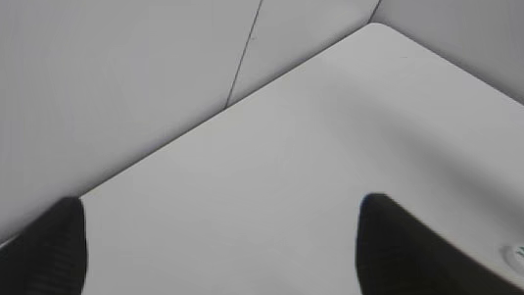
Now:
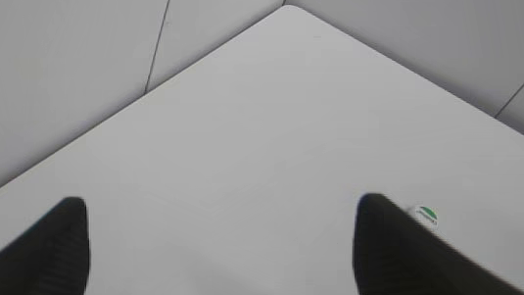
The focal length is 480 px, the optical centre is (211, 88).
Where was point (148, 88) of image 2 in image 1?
[228, 103]
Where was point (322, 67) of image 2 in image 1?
[411, 89]
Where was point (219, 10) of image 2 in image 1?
[304, 26]
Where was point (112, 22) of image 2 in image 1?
[201, 36]
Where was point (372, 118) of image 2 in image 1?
[466, 147]
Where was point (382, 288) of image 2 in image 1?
on the gripper
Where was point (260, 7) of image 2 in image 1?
[345, 24]
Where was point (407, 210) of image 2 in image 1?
[505, 251]
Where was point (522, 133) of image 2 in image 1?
out of view
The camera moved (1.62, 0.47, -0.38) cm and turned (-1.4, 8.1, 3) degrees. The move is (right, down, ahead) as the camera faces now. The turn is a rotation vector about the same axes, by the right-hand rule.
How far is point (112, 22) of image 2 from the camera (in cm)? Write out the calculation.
Match in image 1: (201, 36)
Lens distortion: small
Without the rotation = (201, 36) rotated by (1.4, -8.1, -3) degrees = (129, 26)
Shift in x = 129 - 112 = 17 px
Pixels from centre = 129 - 211 = -82 px
Depth = (focal length * move right - pixels from centre * move ahead) / shift = (480 * 1.62 - (-82) * (-0.38)) / 17 = (777.6 - 31.16) / 17 = 746.44 / 17 = 43.9 cm
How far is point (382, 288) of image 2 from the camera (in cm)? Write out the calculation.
Match in image 1: it moves with the camera, so can't triangulate
Depth by eye ≈ 10.3 cm
